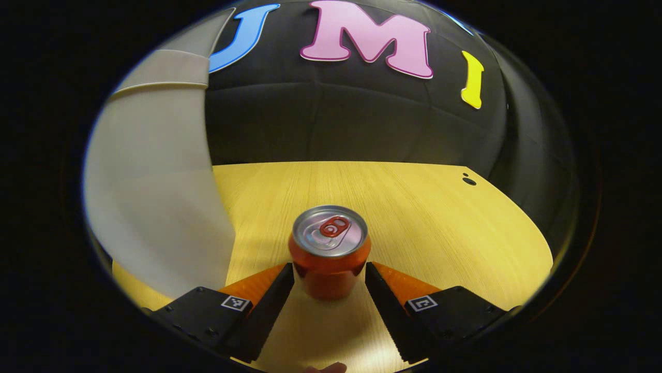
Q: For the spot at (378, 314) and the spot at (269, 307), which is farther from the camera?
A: the spot at (378, 314)
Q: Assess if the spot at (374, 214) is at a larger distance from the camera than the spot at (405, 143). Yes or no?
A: no
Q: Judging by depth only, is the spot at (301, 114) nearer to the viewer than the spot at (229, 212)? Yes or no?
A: no
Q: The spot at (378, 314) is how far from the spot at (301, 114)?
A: ~47 centimeters
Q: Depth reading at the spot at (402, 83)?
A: ~32 centimeters
